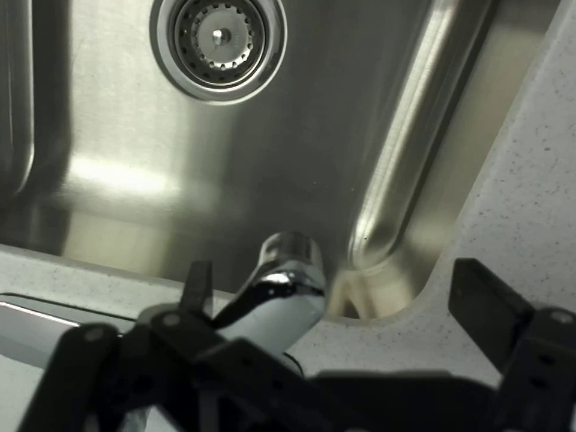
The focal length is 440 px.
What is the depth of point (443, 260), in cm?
29.8
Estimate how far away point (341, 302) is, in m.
0.368
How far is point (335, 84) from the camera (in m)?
0.401
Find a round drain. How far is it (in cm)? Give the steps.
Location: (221, 38)
Edge pixels: (156, 50), (282, 50)
Apparent size = 282 − 156 = 126 px
True size ≈ 11.6 cm
Depth = focal length × true size / apparent size = 440 × 11.6 / 126 = 40.5 cm
